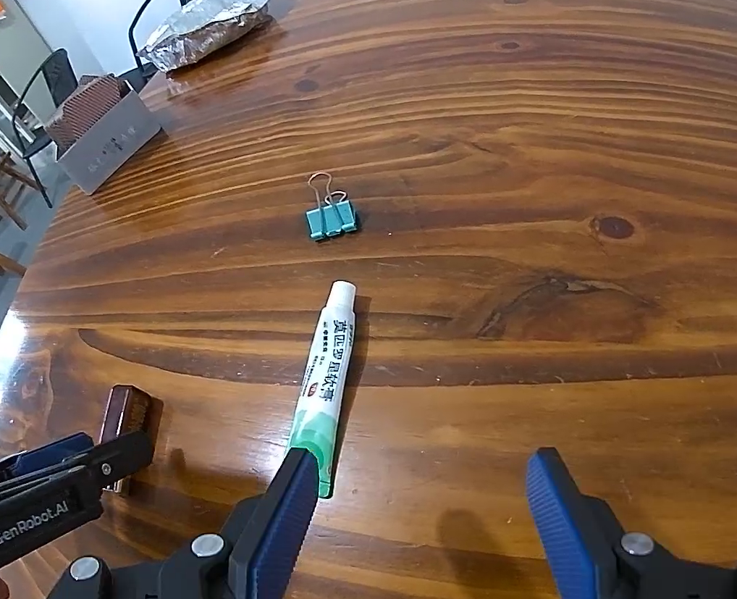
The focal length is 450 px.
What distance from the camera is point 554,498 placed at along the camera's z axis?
0.09 meters

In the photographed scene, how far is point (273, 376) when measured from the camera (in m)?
0.21

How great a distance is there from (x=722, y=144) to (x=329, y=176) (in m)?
0.25

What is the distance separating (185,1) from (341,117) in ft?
6.67

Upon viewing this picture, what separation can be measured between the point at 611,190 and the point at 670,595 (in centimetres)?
20.6

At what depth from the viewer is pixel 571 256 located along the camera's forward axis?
19.4cm

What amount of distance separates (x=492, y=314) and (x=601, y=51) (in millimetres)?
254

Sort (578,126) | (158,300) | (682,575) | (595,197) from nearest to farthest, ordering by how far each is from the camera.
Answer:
1. (682,575)
2. (595,197)
3. (578,126)
4. (158,300)

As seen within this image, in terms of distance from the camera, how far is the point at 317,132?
0.30 metres

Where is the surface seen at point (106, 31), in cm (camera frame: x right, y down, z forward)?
(-157.9, -159.8, 193.4)

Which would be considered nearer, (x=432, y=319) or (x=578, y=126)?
(x=432, y=319)

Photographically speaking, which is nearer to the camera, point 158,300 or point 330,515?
point 330,515

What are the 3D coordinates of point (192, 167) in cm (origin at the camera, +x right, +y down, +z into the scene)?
(-14.7, -11.1, 34.0)

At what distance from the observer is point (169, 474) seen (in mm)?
201

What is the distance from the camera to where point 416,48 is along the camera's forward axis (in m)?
0.34

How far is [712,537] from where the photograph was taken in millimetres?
113

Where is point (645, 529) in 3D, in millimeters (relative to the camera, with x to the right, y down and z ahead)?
(102, 84, 125)

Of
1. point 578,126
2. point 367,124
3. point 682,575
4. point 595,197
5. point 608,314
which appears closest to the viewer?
point 682,575

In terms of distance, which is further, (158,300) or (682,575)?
(158,300)

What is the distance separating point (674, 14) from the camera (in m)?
0.29

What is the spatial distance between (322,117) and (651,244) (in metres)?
0.24

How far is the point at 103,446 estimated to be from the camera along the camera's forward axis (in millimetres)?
168

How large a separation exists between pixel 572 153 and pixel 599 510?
0.21 metres
